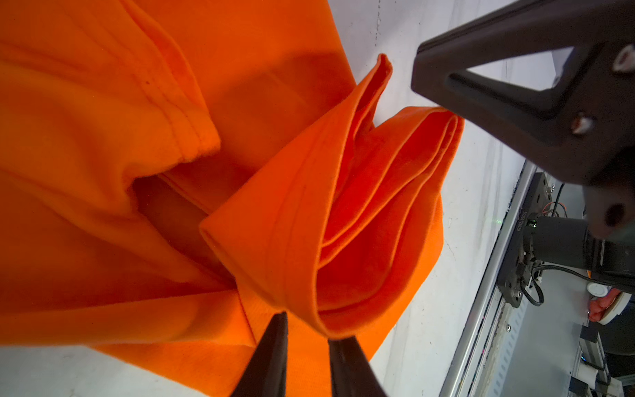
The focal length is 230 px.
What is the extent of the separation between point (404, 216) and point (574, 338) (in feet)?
2.570

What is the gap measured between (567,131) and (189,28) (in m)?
0.159

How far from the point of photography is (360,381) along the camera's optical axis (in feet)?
0.205

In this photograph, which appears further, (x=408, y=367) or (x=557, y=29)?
(x=408, y=367)

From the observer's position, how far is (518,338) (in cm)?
37.2

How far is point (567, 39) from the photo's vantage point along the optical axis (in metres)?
0.073

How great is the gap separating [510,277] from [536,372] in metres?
0.246

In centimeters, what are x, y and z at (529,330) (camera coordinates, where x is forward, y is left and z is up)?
(39.5, -35.3, -20.6)

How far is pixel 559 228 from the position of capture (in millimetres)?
319

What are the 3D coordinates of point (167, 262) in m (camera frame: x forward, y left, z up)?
(0.101, 0.066, -0.026)

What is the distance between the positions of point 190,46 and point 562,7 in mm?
138

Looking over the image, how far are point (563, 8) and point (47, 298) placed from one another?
0.646 feet

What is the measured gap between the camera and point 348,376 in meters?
0.064

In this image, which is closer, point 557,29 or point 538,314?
point 557,29

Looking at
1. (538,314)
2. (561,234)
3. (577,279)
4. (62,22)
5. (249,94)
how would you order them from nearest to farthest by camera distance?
1. (62,22)
2. (249,94)
3. (561,234)
4. (538,314)
5. (577,279)

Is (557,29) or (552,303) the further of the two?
(552,303)

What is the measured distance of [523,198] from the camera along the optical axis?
1.176 ft

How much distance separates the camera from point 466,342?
0.292 metres

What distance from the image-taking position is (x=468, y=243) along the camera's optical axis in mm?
277

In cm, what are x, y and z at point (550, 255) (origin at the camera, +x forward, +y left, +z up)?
(32.3, -31.8, -7.2)

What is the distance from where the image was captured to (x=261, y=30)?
4.55 inches

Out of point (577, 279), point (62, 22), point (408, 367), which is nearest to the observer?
point (62, 22)

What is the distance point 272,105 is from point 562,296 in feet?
2.286
